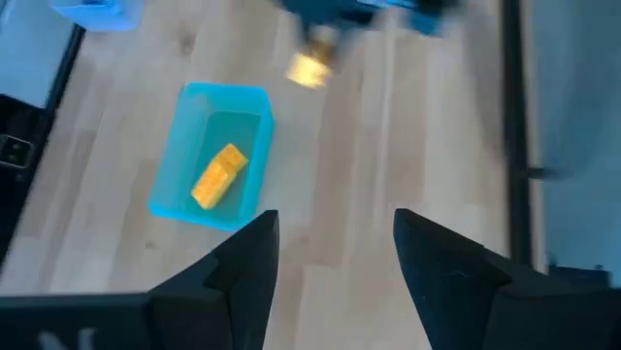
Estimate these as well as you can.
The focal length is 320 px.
Looking at the spot at x=122, y=55 and the spot at x=532, y=55, the camera sits closer to the spot at x=532, y=55.
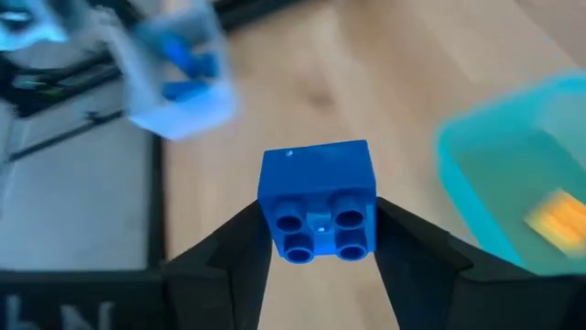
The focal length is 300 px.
Looking at the spot at x=552, y=14 and the spot at x=491, y=225, the camera sits closer to the spot at x=491, y=225.
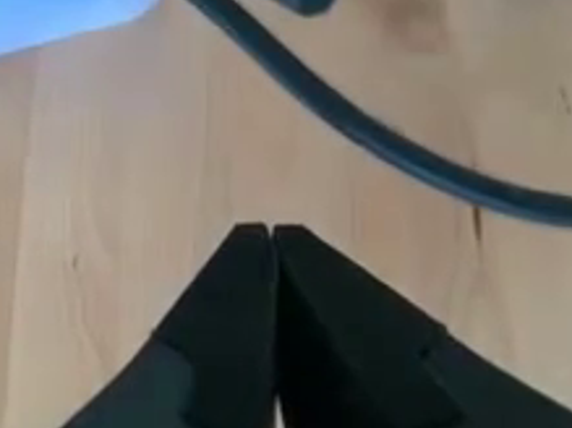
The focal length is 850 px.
Looking at the spot at x=502, y=397 and the spot at x=58, y=319, the camera sits closer to the spot at x=502, y=397.
